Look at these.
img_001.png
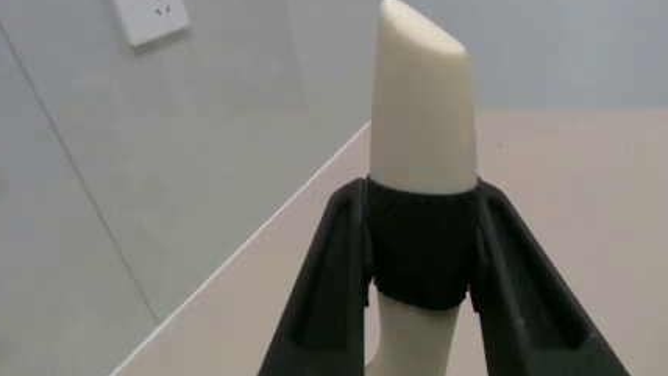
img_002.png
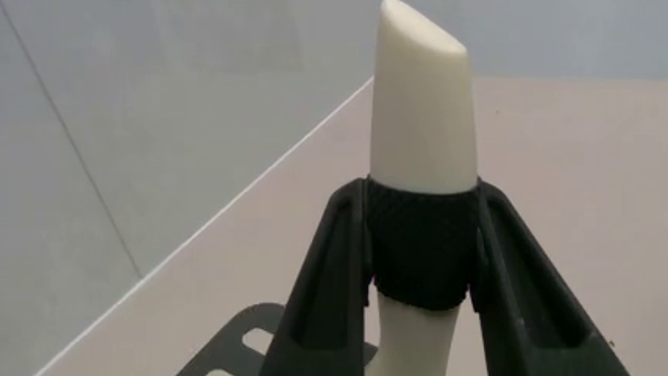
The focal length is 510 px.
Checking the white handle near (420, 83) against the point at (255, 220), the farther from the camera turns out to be the point at (255, 220).
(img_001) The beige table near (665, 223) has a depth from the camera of 0.52 meters.
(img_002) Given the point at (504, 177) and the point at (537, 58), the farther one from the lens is the point at (537, 58).
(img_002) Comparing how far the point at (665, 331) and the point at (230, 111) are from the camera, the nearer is the point at (665, 331).
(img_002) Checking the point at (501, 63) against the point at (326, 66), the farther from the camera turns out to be the point at (501, 63).
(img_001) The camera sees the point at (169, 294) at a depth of 0.54 meters.
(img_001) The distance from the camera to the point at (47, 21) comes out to 0.42 meters.
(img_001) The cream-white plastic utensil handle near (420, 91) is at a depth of 0.10 meters.
